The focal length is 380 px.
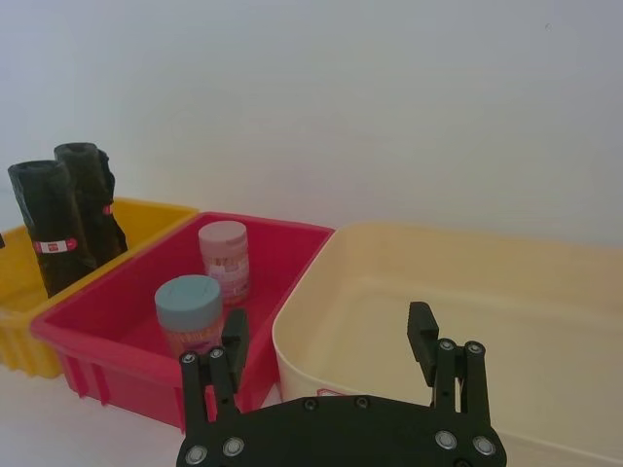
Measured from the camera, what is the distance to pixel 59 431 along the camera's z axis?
11.10 inches

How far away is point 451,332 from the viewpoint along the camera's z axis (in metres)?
0.377

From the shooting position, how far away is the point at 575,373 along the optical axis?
32.4cm

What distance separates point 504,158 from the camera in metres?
0.410

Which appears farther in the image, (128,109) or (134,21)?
(128,109)

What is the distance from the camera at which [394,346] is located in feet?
1.181

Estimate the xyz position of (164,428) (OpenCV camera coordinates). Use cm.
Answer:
(-10.6, 14.4, 28.0)

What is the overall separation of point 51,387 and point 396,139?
1.368 ft

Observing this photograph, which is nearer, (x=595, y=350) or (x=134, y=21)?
(x=595, y=350)

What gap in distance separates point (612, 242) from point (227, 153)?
480mm

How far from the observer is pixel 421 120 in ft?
1.382

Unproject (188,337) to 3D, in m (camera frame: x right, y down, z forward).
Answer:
(-0.090, 0.078, 0.286)

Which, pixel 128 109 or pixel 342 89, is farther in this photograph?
pixel 128 109

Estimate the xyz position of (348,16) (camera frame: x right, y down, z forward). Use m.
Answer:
(0.041, -0.225, 0.393)

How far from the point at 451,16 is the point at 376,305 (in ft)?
0.982

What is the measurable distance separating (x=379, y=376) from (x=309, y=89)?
0.323 metres

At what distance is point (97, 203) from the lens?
1.369 feet

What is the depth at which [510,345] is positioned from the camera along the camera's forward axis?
35.6cm

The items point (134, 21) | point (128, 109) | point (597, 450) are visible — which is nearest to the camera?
point (597, 450)

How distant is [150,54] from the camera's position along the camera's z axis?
51.3cm

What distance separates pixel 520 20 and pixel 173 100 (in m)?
0.428

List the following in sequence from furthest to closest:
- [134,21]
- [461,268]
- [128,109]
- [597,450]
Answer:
[128,109], [134,21], [461,268], [597,450]

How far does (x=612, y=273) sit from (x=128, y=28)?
2.064ft
